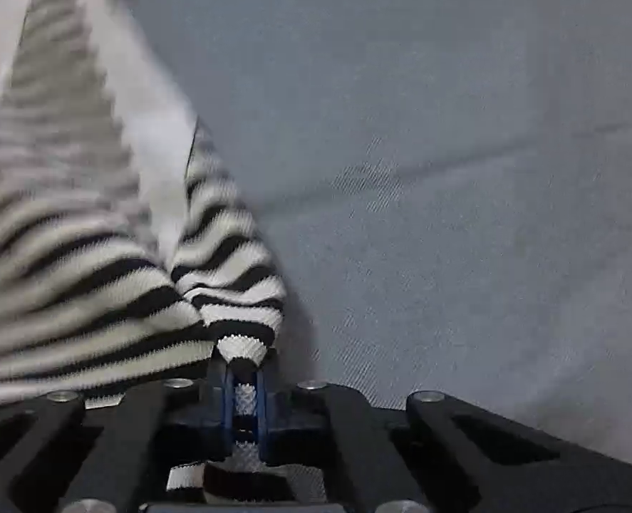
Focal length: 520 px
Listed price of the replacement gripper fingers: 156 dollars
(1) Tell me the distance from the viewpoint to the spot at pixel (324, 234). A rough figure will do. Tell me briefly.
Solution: Roughly 0.21 metres from the viewpoint.
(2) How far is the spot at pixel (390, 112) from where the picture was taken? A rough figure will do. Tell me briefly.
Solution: About 0.23 metres.
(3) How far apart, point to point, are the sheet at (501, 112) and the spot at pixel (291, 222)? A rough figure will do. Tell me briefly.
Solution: It comes to 0.11 metres.
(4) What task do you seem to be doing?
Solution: Handling or folding striped cloth
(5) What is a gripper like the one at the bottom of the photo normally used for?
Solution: Grasping and holding things
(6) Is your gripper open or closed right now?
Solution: Closed, pinching some fabric
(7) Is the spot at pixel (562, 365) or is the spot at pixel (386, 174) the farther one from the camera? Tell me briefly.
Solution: The spot at pixel (386, 174) is more distant.
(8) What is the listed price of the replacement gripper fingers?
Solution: The replacement gripper fingers are listed at 156 dollars.
